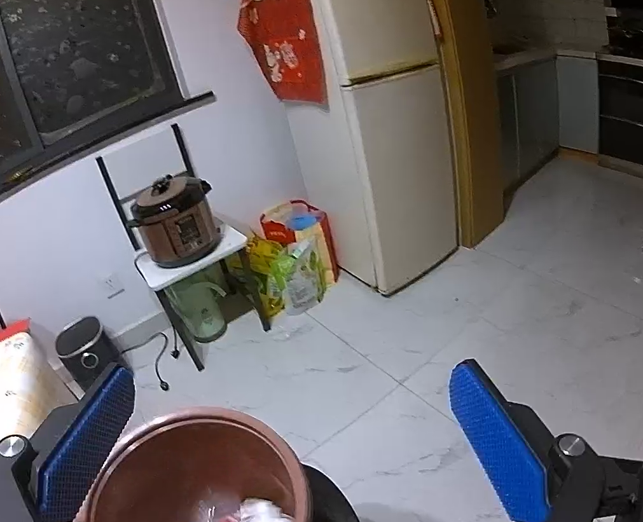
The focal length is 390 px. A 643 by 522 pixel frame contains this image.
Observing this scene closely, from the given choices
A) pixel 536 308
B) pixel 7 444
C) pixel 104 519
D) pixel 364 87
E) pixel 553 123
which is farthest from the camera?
pixel 553 123

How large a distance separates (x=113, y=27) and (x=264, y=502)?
1758 mm

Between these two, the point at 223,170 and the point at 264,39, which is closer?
the point at 264,39

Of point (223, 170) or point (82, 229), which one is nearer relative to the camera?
point (82, 229)

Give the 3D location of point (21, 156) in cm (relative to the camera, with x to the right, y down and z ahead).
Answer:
(-121.0, -42.5, 121.1)

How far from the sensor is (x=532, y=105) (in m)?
2.010

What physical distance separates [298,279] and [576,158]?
2.254 metres

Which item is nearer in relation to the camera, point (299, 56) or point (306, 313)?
point (299, 56)

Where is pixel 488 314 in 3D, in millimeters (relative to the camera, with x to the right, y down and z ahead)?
(646, 206, 1407)

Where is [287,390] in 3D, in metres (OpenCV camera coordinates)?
(-0.116, 0.454, 1.326)

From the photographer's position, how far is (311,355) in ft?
4.753

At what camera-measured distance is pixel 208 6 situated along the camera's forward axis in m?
1.343

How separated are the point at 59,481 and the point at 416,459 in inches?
44.09

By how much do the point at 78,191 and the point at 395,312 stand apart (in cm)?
135.7

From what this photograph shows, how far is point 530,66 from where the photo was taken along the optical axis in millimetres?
1880

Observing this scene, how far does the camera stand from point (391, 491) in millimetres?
927

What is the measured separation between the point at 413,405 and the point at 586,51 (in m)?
2.432

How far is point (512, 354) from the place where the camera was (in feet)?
4.002

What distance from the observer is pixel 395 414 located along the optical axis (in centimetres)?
114.9

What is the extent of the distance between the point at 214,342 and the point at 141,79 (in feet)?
3.923

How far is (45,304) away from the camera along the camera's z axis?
136.5 centimetres

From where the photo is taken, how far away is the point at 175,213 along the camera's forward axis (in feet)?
3.920

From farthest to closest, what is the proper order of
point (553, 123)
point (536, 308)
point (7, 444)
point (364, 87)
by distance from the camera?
1. point (553, 123)
2. point (536, 308)
3. point (364, 87)
4. point (7, 444)
